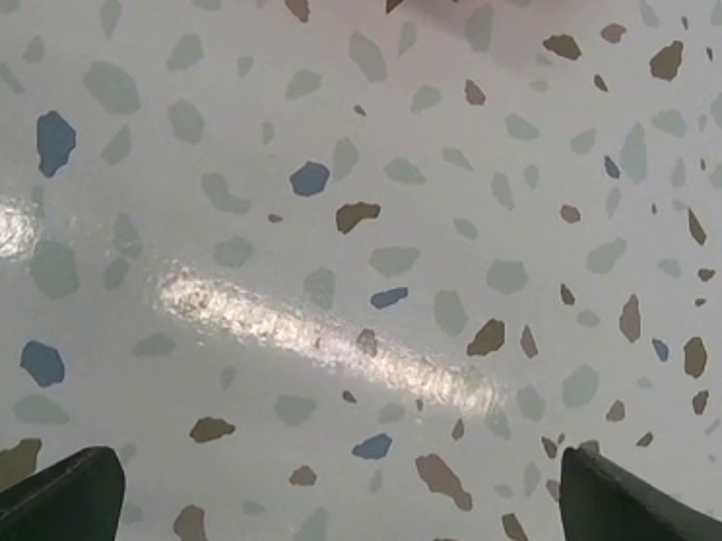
Query: Not the pixel distance, the real one: how far is the point at (495,396) from the point at (406,161) (centimetres)? Leave out the unit.
Result: 10.1
Query: i need the depth for the point at (400,398)
Measure in centimetres. Leave out the unit.
Result: 29.0
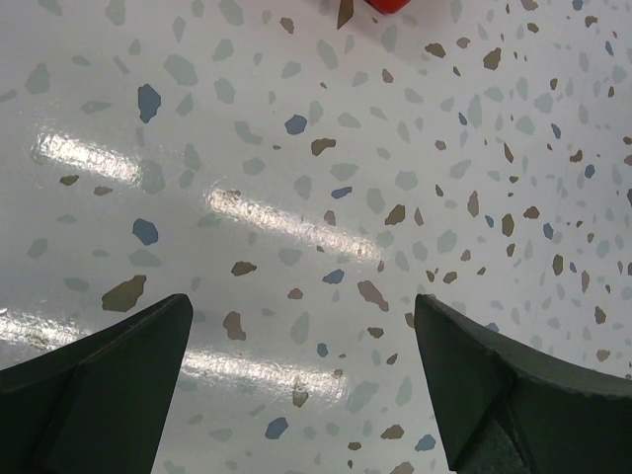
Query: Not the pixel distance, the real one: how far is the point at (167,379) from the point at (252,278) (centimetres)? Leave out the unit.
Result: 11.8
Query: i need the depth for the point at (368,162)
Measure in centimetres. Leave out the unit.
Result: 27.1
